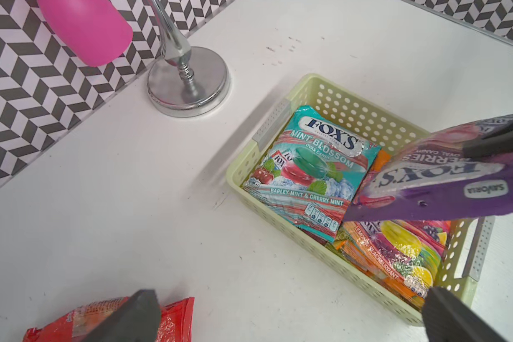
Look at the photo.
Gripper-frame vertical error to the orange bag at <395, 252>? 16.8 cm down.
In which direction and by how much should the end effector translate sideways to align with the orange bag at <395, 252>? 13.6 cm right.
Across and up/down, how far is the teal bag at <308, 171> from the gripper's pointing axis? 4.5 cm right and 12.2 cm down.
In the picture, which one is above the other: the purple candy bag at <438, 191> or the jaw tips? The purple candy bag at <438, 191>.
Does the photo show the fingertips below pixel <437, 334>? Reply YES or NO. NO.
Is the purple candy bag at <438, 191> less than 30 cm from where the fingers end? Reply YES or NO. YES.
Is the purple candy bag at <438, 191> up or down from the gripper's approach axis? Down.
